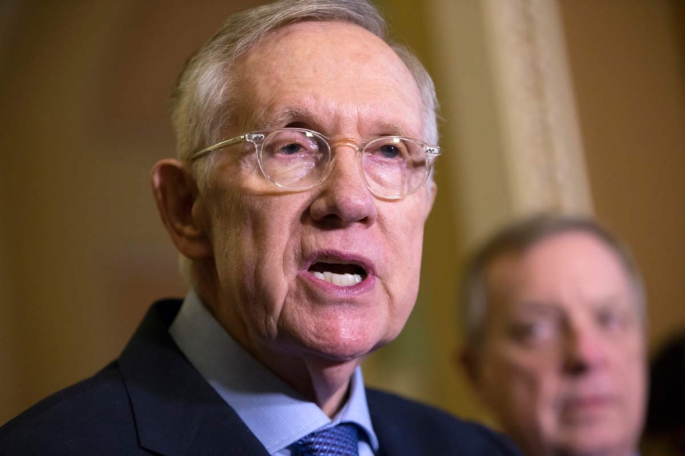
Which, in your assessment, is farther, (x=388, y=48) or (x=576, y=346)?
(x=576, y=346)

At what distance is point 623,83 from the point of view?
178 inches

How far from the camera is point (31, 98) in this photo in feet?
17.9

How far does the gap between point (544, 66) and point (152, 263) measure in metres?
3.24

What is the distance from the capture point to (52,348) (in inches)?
209

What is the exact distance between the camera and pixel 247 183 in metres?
1.61

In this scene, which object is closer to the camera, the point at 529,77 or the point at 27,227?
the point at 529,77

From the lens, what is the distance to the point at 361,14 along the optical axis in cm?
179

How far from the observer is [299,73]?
1610 mm

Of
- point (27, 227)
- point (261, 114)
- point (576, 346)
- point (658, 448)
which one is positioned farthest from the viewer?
point (27, 227)

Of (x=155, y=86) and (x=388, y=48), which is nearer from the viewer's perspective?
(x=388, y=48)

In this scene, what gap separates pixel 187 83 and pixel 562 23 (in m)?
3.22

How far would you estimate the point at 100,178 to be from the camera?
570cm

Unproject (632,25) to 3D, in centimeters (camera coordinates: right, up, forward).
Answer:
(187, 131, 468)

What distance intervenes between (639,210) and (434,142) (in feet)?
9.69

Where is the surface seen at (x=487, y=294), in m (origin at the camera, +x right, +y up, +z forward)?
(0.59, -0.27, 2.95)

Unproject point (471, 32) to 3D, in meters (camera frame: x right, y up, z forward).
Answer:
(0.77, 1.16, 4.30)

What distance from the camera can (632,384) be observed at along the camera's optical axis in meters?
2.80

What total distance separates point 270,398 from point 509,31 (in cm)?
328

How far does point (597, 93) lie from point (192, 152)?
3361mm

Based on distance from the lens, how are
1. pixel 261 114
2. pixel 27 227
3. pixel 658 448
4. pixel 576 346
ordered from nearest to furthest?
pixel 261 114, pixel 576 346, pixel 658 448, pixel 27 227

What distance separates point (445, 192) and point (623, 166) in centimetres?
110

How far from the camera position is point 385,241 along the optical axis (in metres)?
1.63
